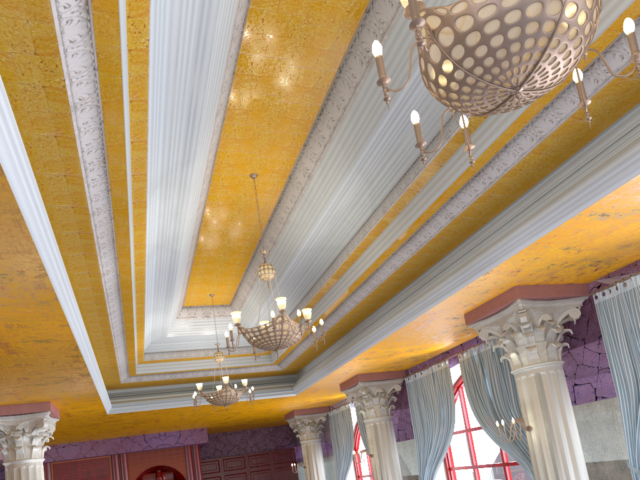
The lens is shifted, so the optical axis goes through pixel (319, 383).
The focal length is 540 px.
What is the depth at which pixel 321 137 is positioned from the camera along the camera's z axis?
542 cm

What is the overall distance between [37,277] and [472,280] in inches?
162

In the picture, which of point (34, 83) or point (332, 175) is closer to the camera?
point (34, 83)

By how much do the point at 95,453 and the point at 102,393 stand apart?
685 cm

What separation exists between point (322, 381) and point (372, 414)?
120 centimetres

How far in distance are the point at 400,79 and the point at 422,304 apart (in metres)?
2.76

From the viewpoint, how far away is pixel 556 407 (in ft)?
20.5

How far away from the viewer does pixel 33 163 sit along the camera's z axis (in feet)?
11.7

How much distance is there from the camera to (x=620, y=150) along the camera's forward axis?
3905 millimetres

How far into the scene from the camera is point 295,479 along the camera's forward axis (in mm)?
18933

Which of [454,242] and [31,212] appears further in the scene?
[454,242]

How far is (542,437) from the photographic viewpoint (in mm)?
6262

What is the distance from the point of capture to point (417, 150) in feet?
16.3

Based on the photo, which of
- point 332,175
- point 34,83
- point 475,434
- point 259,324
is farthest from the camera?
point 259,324

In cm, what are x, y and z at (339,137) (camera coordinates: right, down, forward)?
(19, -241, 524)

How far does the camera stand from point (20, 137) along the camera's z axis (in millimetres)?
2676

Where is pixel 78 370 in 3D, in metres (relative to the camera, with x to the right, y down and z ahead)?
(-3.14, -0.18, 6.95)

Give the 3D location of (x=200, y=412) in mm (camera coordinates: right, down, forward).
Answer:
(-2833, 684, 12669)

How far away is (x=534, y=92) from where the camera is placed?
213 cm

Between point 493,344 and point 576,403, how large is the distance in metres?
1.59

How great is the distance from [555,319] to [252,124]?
409 cm

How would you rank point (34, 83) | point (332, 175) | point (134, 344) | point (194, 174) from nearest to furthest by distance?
point (34, 83) → point (194, 174) → point (332, 175) → point (134, 344)

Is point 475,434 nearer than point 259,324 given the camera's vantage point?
Yes
